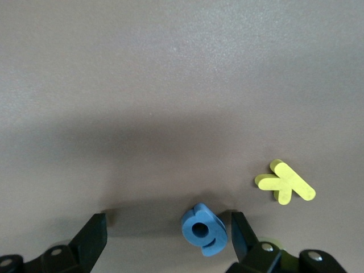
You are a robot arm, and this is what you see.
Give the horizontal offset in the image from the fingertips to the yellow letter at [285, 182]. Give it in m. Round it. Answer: Around 0.07m right.
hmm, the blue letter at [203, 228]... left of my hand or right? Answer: Right!
